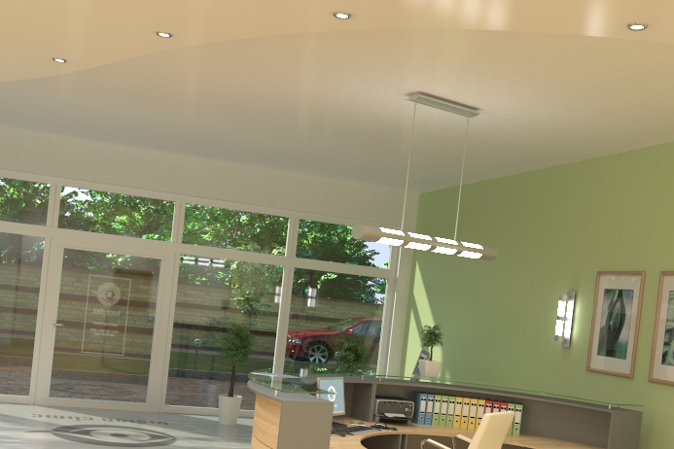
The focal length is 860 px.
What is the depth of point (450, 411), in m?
8.027
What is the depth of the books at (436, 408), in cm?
804.5
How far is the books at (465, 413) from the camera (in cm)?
805.7
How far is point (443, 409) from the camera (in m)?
8.019
